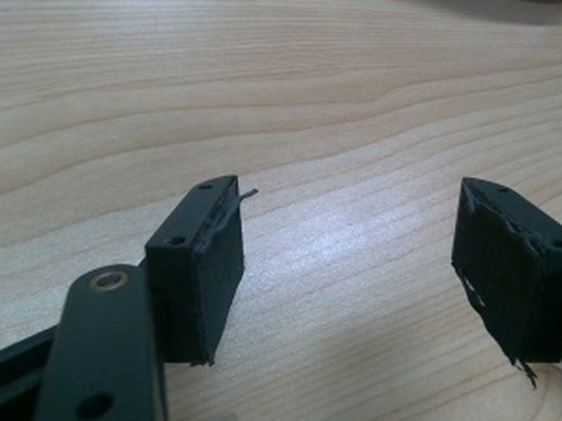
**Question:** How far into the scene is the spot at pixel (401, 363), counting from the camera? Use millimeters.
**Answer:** Estimated at 116 mm.

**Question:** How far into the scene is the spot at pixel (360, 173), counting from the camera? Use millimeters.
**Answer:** Estimated at 149 mm.

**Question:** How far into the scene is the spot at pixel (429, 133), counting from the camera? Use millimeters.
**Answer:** Estimated at 171 mm.

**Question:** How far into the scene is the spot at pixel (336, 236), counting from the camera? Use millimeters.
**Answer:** Estimated at 133 mm.

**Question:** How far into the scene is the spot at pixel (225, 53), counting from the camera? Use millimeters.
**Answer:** Estimated at 163 mm.

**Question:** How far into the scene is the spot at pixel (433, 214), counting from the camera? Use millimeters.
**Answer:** Estimated at 148 mm.

